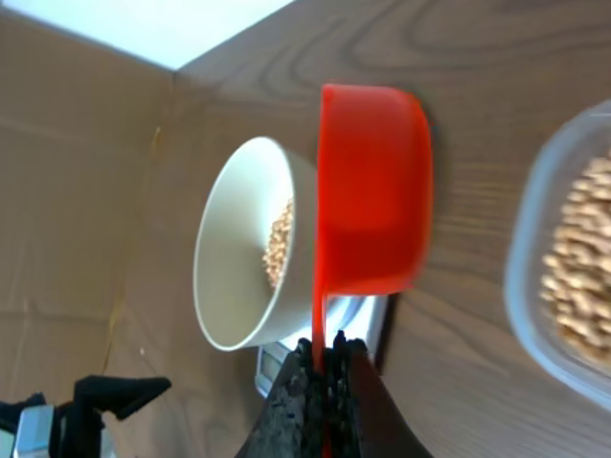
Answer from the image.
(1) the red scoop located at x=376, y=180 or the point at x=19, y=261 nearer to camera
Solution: the red scoop located at x=376, y=180
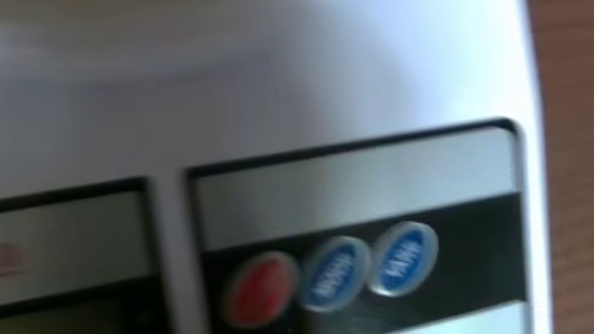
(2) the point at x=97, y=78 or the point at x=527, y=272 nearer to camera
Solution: the point at x=97, y=78
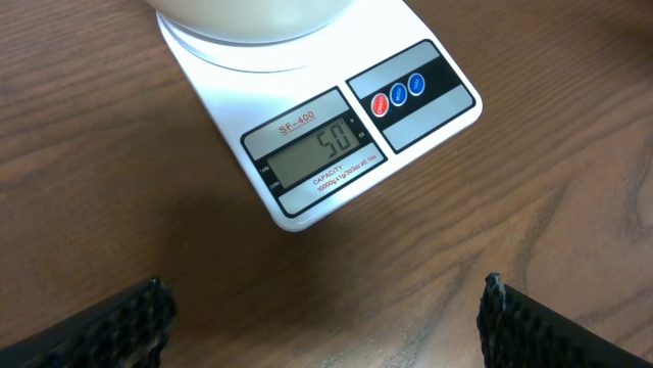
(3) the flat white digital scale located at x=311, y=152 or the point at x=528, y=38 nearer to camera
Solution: the flat white digital scale located at x=311, y=152
